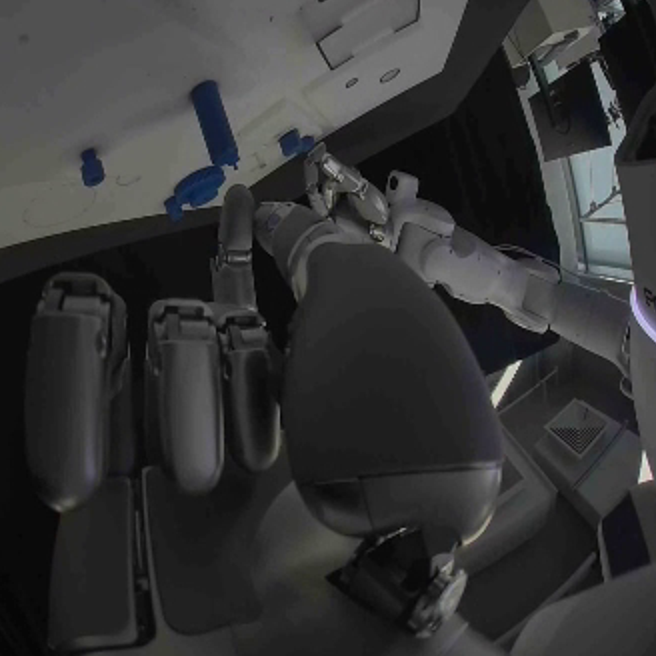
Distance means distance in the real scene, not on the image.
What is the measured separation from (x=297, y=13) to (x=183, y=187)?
192mm

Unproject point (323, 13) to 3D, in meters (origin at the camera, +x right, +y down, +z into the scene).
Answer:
(0.004, -0.127, 0.099)

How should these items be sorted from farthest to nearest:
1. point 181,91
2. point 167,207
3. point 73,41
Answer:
point 167,207 → point 181,91 → point 73,41

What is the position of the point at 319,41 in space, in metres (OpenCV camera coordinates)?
(0.000, -0.125, 0.114)

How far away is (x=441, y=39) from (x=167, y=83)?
25.4 centimetres

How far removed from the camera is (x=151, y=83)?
8.5 cm

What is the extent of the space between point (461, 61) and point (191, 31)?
0.35 m

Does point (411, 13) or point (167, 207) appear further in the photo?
point (167, 207)

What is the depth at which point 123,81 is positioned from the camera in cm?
7.3

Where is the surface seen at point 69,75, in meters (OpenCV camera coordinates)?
(-0.096, -0.075, 0.050)

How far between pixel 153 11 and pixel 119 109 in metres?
0.05

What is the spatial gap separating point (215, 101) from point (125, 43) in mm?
59

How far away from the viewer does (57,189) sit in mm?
114

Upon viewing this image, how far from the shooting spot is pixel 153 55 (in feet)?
0.24

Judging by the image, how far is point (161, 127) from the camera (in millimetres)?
120

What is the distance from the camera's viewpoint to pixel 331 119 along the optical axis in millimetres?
281

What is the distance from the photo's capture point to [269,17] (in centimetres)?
10.0

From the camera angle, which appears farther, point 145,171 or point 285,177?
point 285,177

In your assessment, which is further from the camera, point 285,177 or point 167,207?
point 285,177

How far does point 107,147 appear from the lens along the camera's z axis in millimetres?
102

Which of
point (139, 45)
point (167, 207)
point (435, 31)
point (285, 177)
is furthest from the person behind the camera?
point (285, 177)

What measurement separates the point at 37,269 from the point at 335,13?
370 millimetres

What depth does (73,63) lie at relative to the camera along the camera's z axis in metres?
0.05
